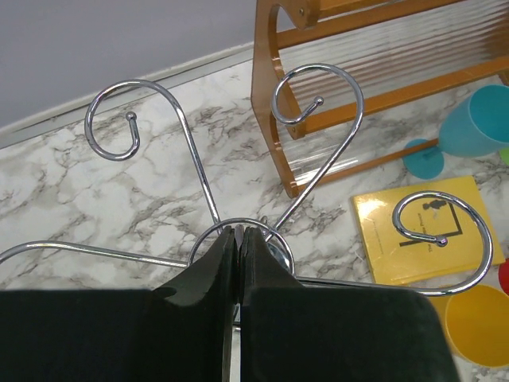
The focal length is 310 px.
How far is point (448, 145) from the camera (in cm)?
43.2
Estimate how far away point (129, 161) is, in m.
0.515
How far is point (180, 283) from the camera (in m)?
0.081
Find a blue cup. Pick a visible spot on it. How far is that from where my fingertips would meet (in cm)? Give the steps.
Where the fingertips would meet: at (242, 234), depth ≈ 14.9 cm
Blue cup: at (474, 130), depth ≈ 37.9 cm
Forward = object depth − fingertip depth = 37.9 − 14.9 = 23.0 cm
Right of the fingertips ≈ 27.4 cm
Down from the fingertips ≈ -9.7 cm
Total distance = √(forward² + right² + down²) = √(23.0² + 27.4² + (-9.7)²) = 37.1 cm
